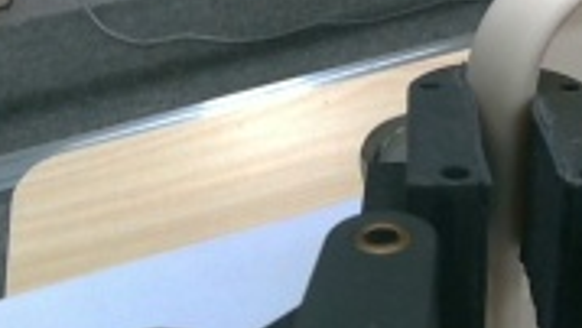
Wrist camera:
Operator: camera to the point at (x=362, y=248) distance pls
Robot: 63 millimeters.
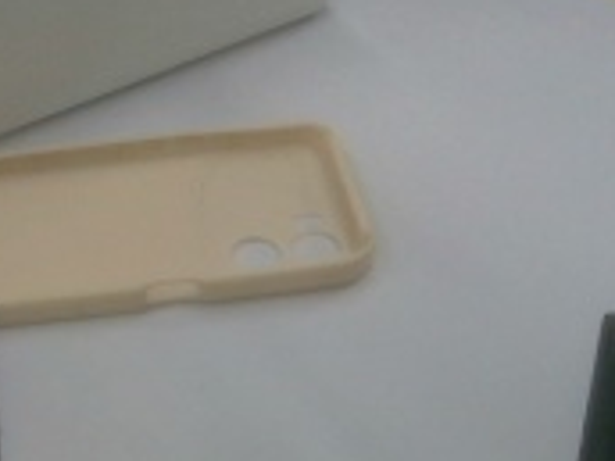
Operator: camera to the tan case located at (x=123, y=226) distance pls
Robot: 278 millimeters.
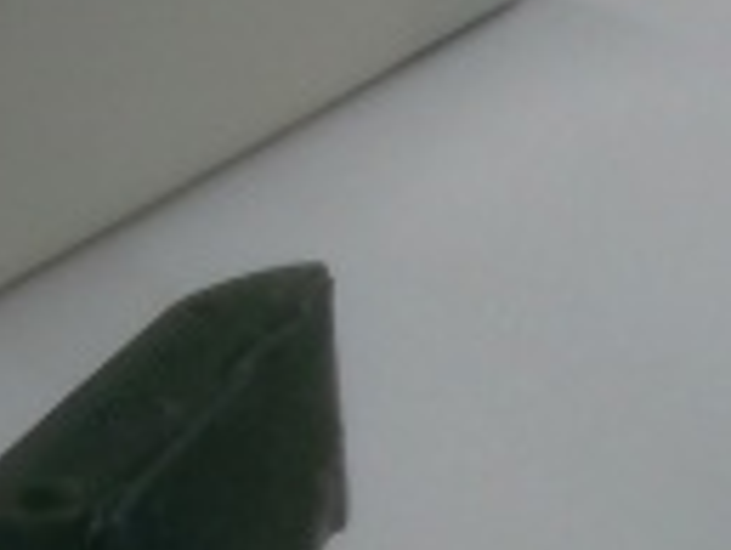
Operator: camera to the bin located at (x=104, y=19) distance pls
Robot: 385 millimeters.
